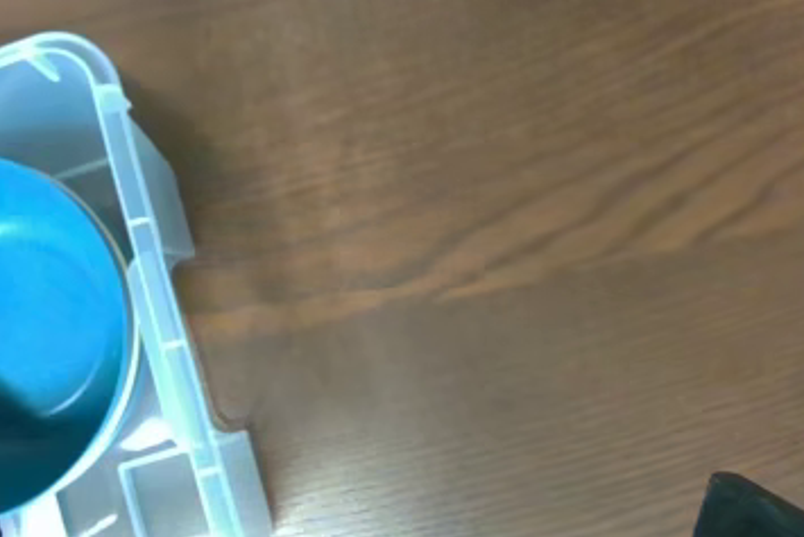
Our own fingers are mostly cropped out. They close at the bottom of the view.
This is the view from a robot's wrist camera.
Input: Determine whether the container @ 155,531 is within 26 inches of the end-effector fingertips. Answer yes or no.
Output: yes
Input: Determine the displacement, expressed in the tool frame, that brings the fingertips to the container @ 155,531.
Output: left 4.0 inches; down 9.4 inches; forward 9.4 inches
